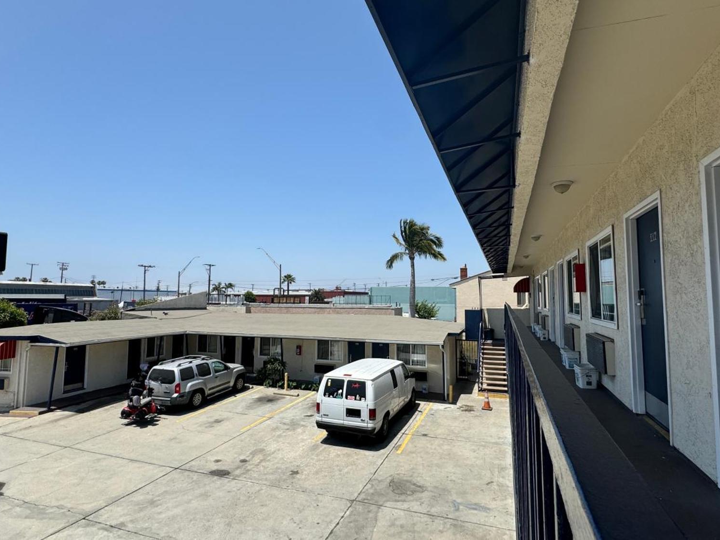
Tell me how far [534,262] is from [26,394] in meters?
20.0

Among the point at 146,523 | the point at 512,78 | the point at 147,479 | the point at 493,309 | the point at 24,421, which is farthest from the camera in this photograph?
the point at 493,309

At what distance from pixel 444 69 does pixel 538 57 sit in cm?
69

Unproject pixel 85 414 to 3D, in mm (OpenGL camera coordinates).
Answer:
(-9384, -4938, -14166)

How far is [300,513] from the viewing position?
23.9ft

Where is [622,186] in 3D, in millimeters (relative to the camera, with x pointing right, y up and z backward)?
(3180, 1007, -4895)

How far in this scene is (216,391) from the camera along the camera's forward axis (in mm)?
16066

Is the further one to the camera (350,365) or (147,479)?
(350,365)

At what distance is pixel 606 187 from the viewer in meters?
5.62

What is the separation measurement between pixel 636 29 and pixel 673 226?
5.79 feet

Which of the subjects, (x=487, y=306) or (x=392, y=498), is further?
(x=487, y=306)

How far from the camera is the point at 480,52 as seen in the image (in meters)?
2.70

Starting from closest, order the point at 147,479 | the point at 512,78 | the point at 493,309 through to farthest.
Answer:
1. the point at 512,78
2. the point at 147,479
3. the point at 493,309

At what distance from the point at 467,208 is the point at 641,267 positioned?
253 cm

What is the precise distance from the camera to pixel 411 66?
2.79m

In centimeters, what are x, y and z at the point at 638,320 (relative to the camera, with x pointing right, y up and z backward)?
(319, -58, -464)

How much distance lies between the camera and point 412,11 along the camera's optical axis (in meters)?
2.36

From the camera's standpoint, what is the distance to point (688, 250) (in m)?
3.16

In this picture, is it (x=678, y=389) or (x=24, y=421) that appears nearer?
(x=678, y=389)

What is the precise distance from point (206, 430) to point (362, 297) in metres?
52.1

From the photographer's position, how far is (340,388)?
11.3 m

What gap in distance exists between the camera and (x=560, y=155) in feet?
14.9

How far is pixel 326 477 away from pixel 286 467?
3.61 ft
